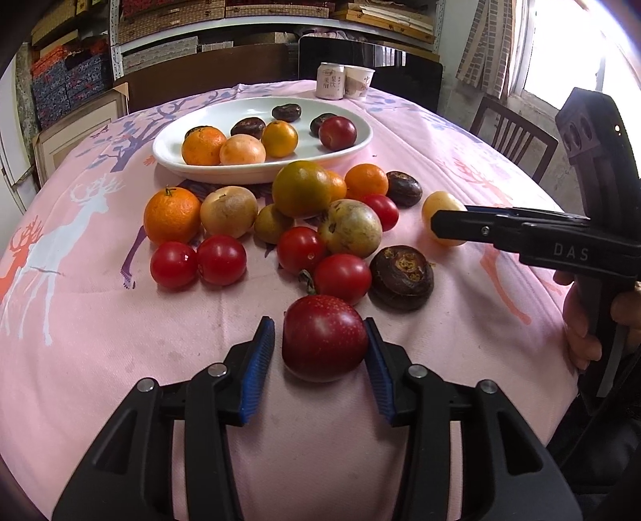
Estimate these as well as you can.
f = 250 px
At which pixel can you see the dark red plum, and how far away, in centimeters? (324, 342), 9.3 cm
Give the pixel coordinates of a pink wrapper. Not visible.
